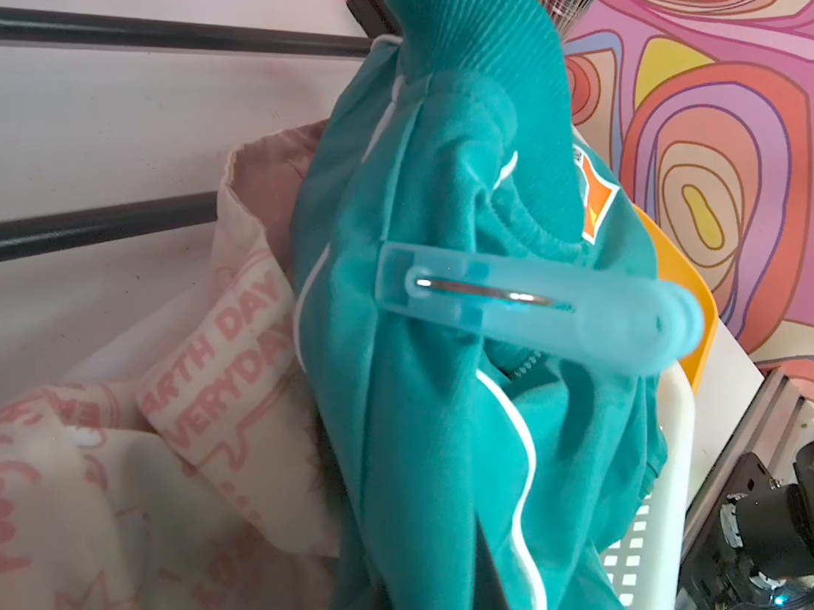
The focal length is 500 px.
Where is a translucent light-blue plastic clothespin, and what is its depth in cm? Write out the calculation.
Pixel: (434, 279)
Endpoints: (377, 282), (702, 336)
Size in pixels = √((702 - 377)² + (336 - 282)²) = 329 px
True size ≈ 5.4 cm
Distance from the camera = focal length × true size / size in pixels = 500 × 5.4 / 329 = 8.2 cm
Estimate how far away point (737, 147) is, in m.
0.665
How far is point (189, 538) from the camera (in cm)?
14.1
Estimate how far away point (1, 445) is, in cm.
12.4
